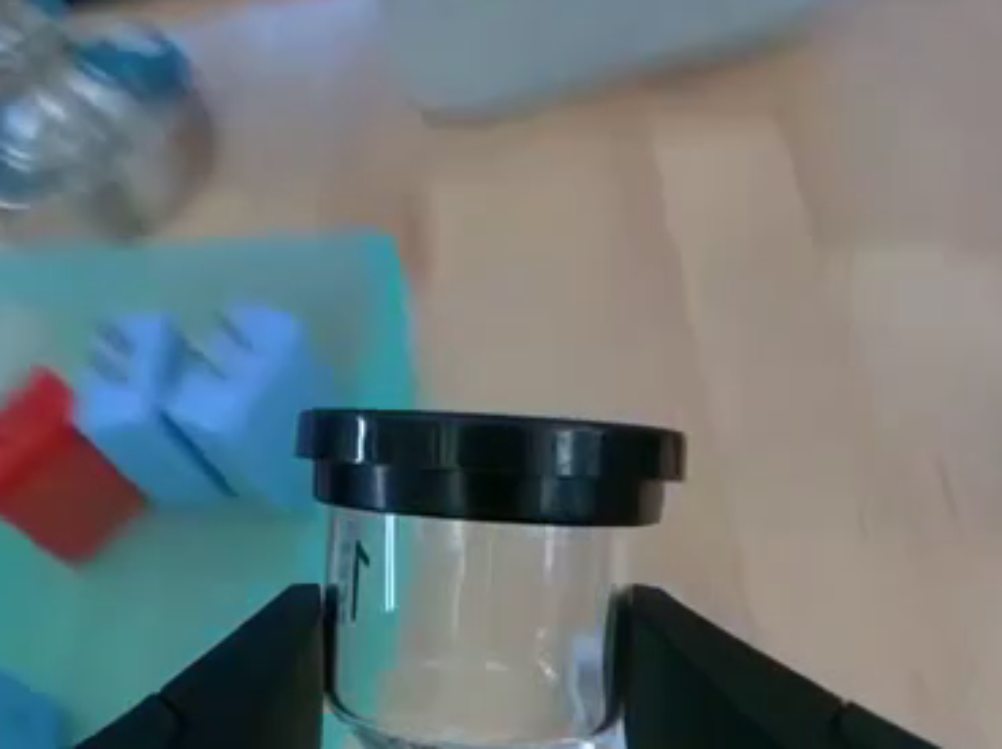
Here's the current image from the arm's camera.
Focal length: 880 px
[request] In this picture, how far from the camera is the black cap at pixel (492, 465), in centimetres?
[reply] Approx. 8.6 cm
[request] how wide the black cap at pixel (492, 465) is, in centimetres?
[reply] Approx. 1.1 cm
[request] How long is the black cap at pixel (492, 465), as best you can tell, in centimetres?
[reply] Approx. 4.1 cm
